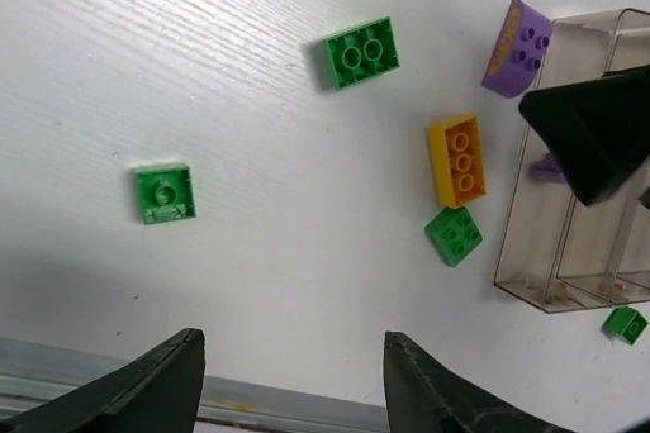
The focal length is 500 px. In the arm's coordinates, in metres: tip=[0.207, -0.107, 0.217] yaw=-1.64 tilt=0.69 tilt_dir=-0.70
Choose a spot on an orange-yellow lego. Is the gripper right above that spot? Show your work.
Orange-yellow lego: pixel (455, 147)
Spot straight below the gripper: (172, 221)
Offset right in the picture ≈ 0.208 m
Offset up in the picture ≈ 0.037 m
Picture right, in the arm's axes = (cos(yaw), sin(yaw)) = (cos(-1.64), sin(-1.64)) = (-0.069, -0.998)
Picture up, in the arm's axes = (-sin(yaw), cos(yaw)) = (0.998, -0.069)
Move = offset right × picture right + offset up × picture up = 0.208 × (-0.069, -0.998) + 0.037 × (0.998, -0.069) = (0.023, -0.210) m
New position = tip + move = (0.207, -0.107) + (0.023, -0.210) = (0.230, -0.317) m
Distance to move = √(0.023² + (-0.210)²) = 0.211 m
Lined up (within 0.02 m)? 0.211 ≥ 0.02, so no
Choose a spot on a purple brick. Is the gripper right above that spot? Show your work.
Purple brick: pixel (523, 41)
Spot straight below the gripper: (172, 221)
Offset right in the picture ≈ 0.261 m
Offset up in the picture ≈ 0.112 m
Picture right, in the arm's axes = (cos(yaw), sin(yaw)) = (cos(-1.64), sin(-1.64)) = (-0.069, -0.998)
Picture up, in the arm's axes = (-sin(yaw), cos(yaw)) = (0.998, -0.069)
Move = offset right × picture right + offset up × picture up = 0.261 × (-0.069, -0.998) + 0.112 × (0.998, -0.069) = (0.094, -0.268) m
New position = tip + move = (0.207, -0.107) + (0.094, -0.268) = (0.301, -0.375) m
Distance to move = √(0.094² + (-0.268)²) = 0.284 m
Lined up (within 0.02 m)? 0.284 ≥ 0.02, so no
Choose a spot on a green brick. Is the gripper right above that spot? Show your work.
Green brick: pixel (363, 53)
Spot straight below the gripper: (172, 221)
Offset right in the picture ≈ 0.128 m
Offset up in the picture ≈ 0.099 m
Picture right, in the arm's axes = (cos(yaw), sin(yaw)) = (cos(-1.64), sin(-1.64)) = (-0.069, -0.998)
Picture up, in the arm's axes = (-sin(yaw), cos(yaw)) = (0.998, -0.069)
Move = offset right × picture right + offset up × picture up = 0.128 × (-0.069, -0.998) + 0.099 × (0.998, -0.069) = (0.090, -0.135) m
New position = tip + move = (0.207, -0.107) + (0.090, -0.135) = (0.297, -0.242) m
Distance to move = √(0.090² + (-0.135)²) = 0.162 m
Lined up (within 0.02 m)? 0.162 ≥ 0.02, so no
